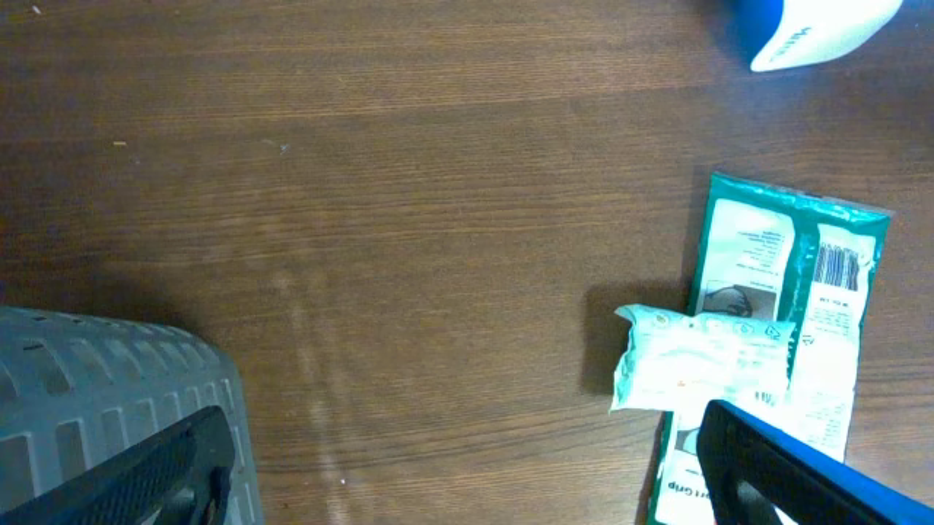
<question>Before grasping, the arm should get the white barcode scanner near (803, 31) into the image centre. Should the camera yaw left or right?</question>
<answer>right</answer>
<question>Which way should the green Knorr packet near (793, 241) slide to get farther from the centre of the photo, right or left?</question>
<answer>right</answer>
